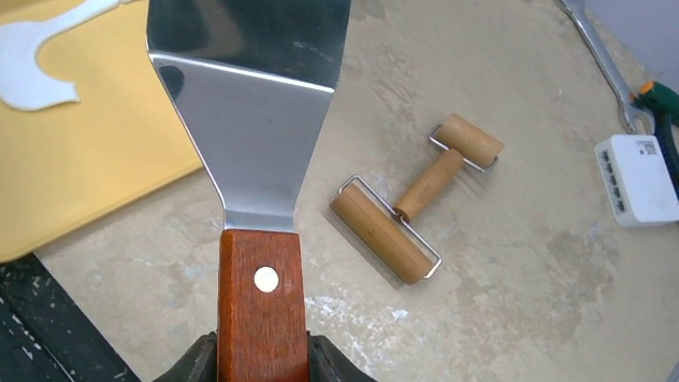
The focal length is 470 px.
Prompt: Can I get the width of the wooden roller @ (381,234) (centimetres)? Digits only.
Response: 3.0

